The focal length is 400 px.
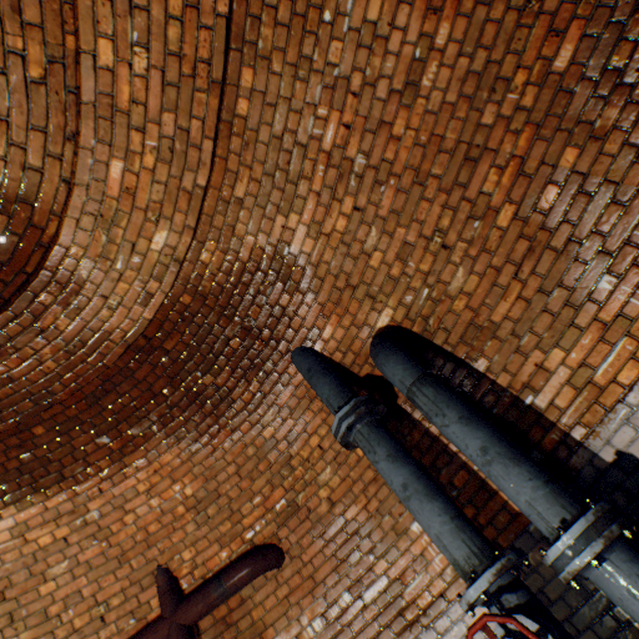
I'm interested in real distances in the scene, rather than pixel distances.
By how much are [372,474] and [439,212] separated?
7.44 ft

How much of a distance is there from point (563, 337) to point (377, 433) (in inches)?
55.2

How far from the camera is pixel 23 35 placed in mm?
2030

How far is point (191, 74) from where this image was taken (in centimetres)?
247

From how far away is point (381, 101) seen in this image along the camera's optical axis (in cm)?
286

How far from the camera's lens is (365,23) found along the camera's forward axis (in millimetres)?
2655

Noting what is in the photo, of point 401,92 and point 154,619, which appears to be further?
point 154,619

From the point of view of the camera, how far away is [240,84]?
2.72 m

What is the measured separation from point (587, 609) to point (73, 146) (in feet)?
14.0

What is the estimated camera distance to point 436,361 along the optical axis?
330 cm

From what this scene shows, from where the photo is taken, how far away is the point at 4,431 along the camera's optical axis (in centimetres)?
302

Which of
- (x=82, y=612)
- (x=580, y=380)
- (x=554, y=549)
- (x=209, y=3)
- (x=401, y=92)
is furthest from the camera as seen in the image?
(x=82, y=612)

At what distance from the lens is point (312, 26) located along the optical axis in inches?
104

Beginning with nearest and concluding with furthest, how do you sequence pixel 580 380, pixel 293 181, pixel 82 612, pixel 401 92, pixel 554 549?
pixel 554 549 < pixel 580 380 < pixel 401 92 < pixel 293 181 < pixel 82 612

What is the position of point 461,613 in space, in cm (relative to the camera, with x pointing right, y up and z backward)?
(102, -213, -290)

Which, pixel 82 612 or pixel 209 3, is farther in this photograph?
pixel 82 612

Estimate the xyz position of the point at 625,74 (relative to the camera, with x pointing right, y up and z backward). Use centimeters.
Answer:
(170, 136, -231)

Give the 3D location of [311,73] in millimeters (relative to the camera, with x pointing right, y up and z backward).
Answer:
(-62, 1691, -2775)

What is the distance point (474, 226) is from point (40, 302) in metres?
3.11

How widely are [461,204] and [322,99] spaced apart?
48.9 inches

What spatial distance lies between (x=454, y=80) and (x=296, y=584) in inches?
163

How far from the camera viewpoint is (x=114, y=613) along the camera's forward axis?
3388 millimetres

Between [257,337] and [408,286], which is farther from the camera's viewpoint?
[257,337]
